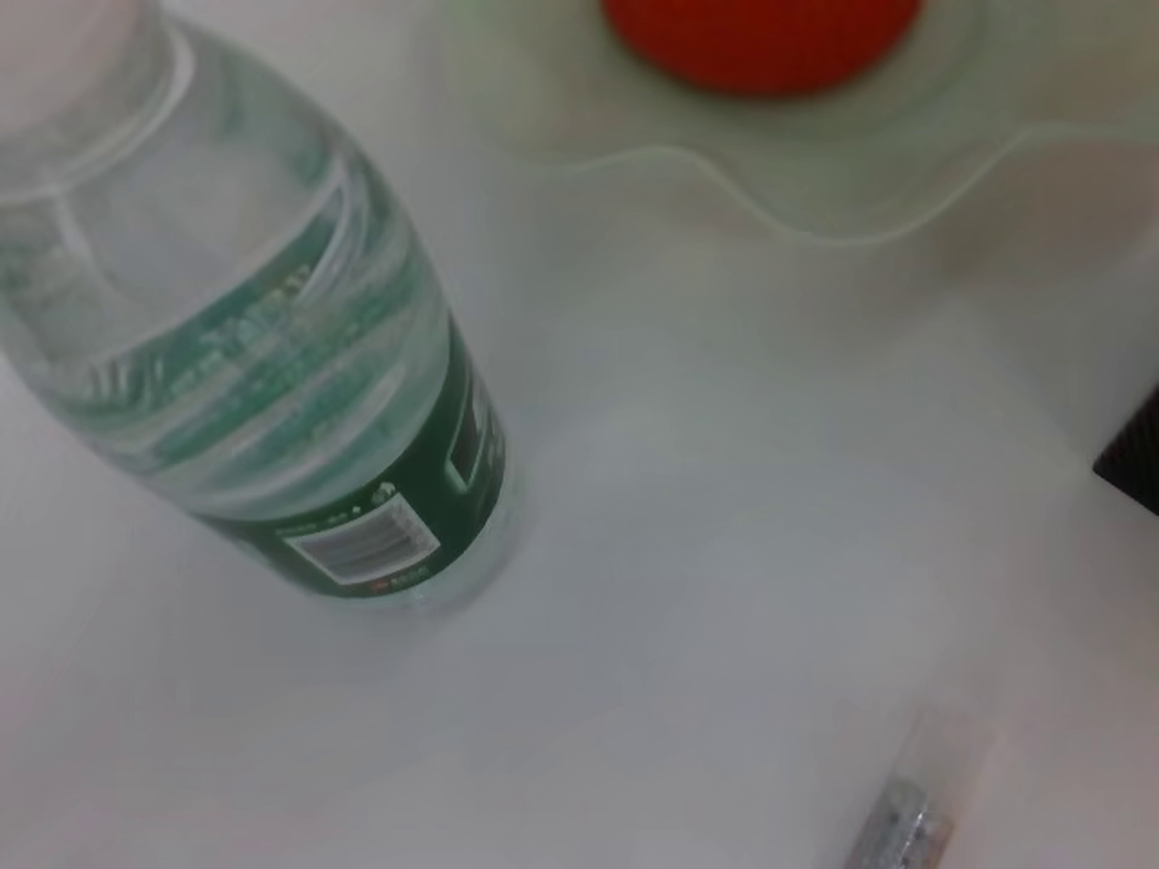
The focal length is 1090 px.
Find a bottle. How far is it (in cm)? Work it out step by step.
Location: (274, 361)
Opposite edges: (119, 467), (352, 137)
Apparent span = sqrt((352 - 119)^2 + (467 - 137)^2) = 404 px
Actual span: about 5.9 cm
Depth = focal length * actual span / apparent span = 1090 * 5.9 / 404 = 15.9 cm
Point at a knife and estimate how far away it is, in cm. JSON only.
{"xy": [906, 822], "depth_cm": 21.4}
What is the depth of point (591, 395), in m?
0.27
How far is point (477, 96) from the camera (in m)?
0.31
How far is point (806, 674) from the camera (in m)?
0.24
